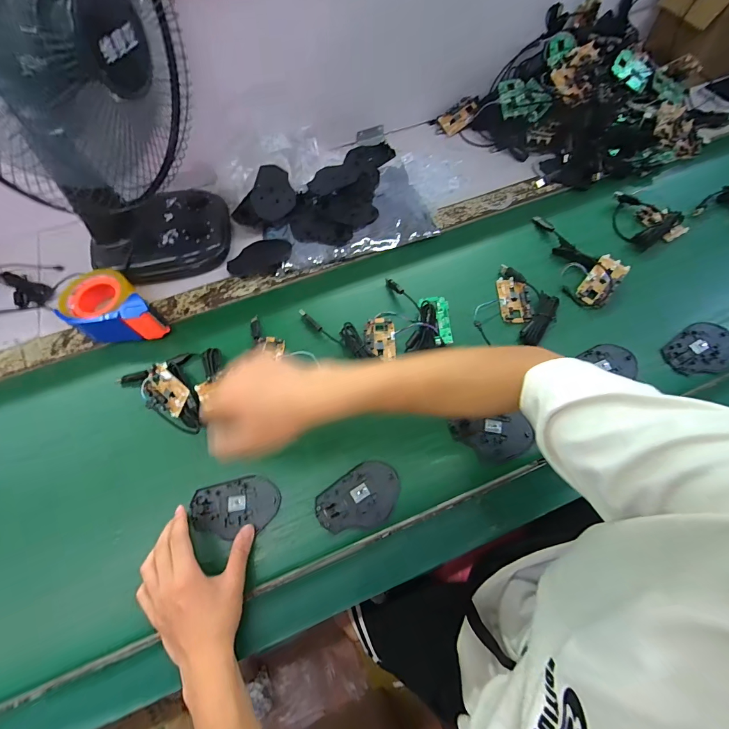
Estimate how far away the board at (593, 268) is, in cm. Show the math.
Edge pixels: (531, 220), (628, 273)
Actual size ~ 17.8 cm
Apparent size = sqrt((628 - 531)**2 + (273 - 220)**2) = 111 px
Focal length ~ 360 px
Depth = focal length * actual size / apparent size = 360 * 17.8 / 111 = 57.7 cm
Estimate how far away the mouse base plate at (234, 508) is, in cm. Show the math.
Edge pixels: (190, 520), (281, 495)
Actual size ~ 11.9 cm
Apparent size = sqrt((281 - 190)**2 + (520 - 495)**2) = 94 px
Depth = focal length * actual size / apparent size = 360 * 11.9 / 94 = 45.6 cm
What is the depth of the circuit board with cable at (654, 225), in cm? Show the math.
Edge pixels: (615, 207), (687, 232)
Actual size ~ 12.9 cm
Apparent size = sqrt((687 - 615)**2 + (232 - 207)**2) = 76 px
Depth = focal length * actual size / apparent size = 360 * 12.9 / 76 = 61.1 cm
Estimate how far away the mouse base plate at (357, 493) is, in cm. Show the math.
Edge pixels: (315, 498), (398, 498)
Actual size ~ 10.4 cm
Apparent size = 398 - 315 = 83 px
Depth = focal length * actual size / apparent size = 360 * 10.4 / 83 = 45.1 cm
